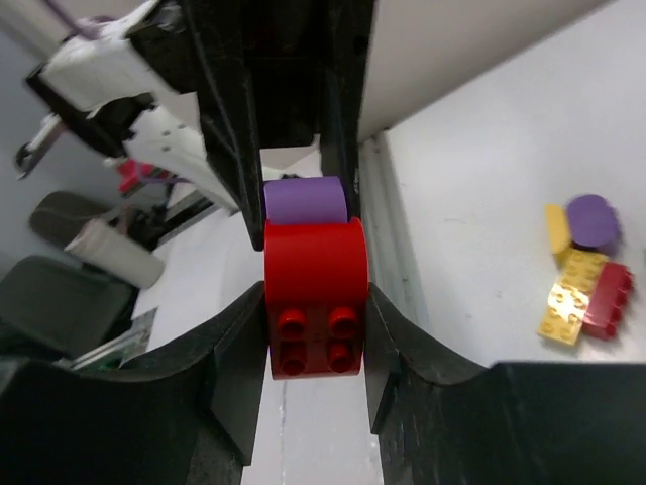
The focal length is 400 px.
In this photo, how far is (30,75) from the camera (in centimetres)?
39.8

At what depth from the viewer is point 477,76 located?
66.9 cm

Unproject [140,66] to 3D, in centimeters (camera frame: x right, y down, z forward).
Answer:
(-16.3, -14.8, 33.5)

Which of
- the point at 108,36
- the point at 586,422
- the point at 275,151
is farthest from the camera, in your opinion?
the point at 275,151

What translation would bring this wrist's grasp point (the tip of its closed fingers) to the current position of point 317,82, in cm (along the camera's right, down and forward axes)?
(-0.2, -9.9, 5.2)

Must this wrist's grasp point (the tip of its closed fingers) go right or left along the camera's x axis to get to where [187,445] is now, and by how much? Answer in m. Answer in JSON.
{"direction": "left", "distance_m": 0.018}

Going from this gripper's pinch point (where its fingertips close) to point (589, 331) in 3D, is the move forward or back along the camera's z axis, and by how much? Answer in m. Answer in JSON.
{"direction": "forward", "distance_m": 0.200}

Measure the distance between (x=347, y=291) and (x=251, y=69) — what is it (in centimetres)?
12.7

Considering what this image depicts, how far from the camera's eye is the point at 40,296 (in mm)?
1821

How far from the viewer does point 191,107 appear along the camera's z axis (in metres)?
0.714

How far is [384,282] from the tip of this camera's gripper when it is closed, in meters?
0.395

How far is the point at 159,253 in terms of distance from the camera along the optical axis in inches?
39.92

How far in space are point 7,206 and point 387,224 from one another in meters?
2.328

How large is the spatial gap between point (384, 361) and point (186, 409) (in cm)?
4.1

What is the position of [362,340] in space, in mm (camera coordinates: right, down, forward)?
(10, 33, 131)

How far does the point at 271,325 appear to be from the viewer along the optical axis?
12.6 cm

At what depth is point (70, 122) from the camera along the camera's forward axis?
438mm

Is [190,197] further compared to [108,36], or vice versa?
[190,197]

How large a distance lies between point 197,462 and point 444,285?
0.437m

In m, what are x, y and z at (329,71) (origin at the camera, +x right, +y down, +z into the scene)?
(-0.001, -0.075, 0.176)

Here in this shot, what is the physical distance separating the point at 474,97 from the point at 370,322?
62.3 cm

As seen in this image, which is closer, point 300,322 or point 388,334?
point 388,334

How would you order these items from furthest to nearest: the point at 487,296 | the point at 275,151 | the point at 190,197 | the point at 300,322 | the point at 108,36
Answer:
1. the point at 190,197
2. the point at 275,151
3. the point at 487,296
4. the point at 108,36
5. the point at 300,322

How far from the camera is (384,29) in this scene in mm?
660

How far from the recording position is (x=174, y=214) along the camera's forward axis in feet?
3.466

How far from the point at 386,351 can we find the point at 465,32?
28.42 inches

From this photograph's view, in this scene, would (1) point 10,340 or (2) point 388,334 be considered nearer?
(2) point 388,334
